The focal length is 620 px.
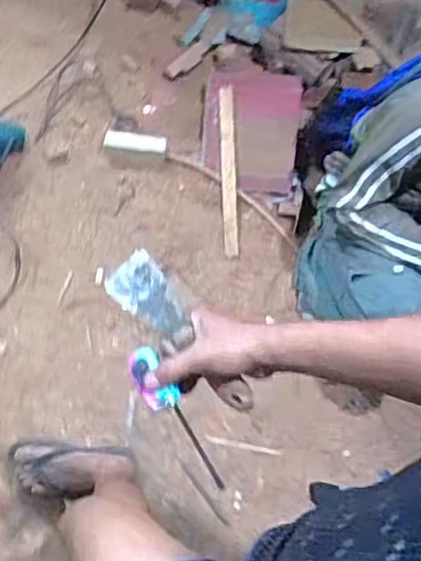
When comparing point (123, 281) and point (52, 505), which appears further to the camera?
point (52, 505)

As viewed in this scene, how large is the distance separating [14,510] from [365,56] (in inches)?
51.96

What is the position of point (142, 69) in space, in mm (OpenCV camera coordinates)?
(-182, -559, 1592)

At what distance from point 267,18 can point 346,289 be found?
756 mm

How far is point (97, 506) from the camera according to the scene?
0.811 m

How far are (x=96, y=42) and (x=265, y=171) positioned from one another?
54.7 cm

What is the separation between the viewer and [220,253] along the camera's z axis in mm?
1524

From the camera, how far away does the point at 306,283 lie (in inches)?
60.26

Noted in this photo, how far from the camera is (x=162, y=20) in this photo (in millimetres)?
1617

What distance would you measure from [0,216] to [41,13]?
55.1 cm

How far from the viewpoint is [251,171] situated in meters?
1.556

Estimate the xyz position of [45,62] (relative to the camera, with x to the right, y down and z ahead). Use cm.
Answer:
(-46.9, -61.7, 166.8)

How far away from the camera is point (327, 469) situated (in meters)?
1.462

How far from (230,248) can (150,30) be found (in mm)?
627

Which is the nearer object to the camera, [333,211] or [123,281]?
[123,281]

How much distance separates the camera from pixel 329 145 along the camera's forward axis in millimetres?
1498

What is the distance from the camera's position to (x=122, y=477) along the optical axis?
1181 mm

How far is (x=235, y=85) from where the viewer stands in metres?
1.576

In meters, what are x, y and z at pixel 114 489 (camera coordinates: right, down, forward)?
(-0.178, 0.373, 1.125)

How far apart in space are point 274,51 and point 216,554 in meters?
1.182
